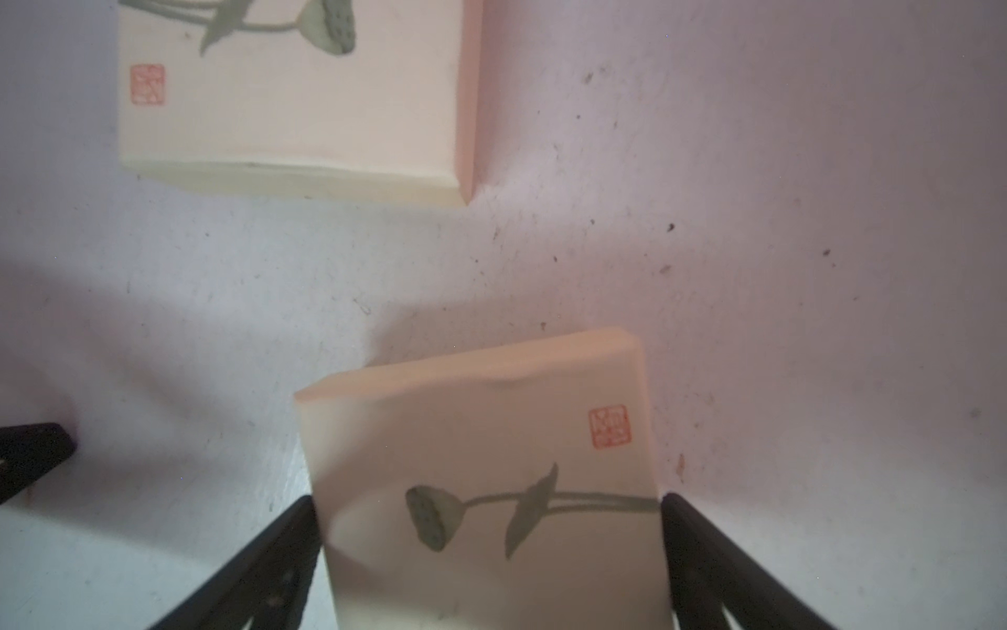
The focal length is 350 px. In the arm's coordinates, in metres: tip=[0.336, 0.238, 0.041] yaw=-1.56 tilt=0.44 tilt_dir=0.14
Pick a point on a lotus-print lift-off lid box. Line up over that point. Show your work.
Lotus-print lift-off lid box: at (278, 97)
Going straight down, the gripper lands at: (491, 515)
Gap right in the picture ≈ -0.054 m
Gap up in the picture ≈ 0.101 m
Picture right, in the arm's axes = (cos(yaw), sin(yaw)) = (cos(-1.56), sin(-1.56)) = (0.011, -1.000)
Picture up, in the arm's axes = (-sin(yaw), cos(yaw)) = (1.000, 0.011)
Move = gap right * picture right + gap up * picture up = -0.054 * (0.011, -1.000) + 0.101 * (1.000, 0.011) = (0.100, 0.055) m
Goal = tip + move = (0.336, 0.238) + (0.100, 0.055) = (0.436, 0.293) m
Distance to move = sqrt(0.100^2 + 0.055^2) = 0.114 m
Already lined up (within 0.02 m)? 0.114 >= 0.02, so no
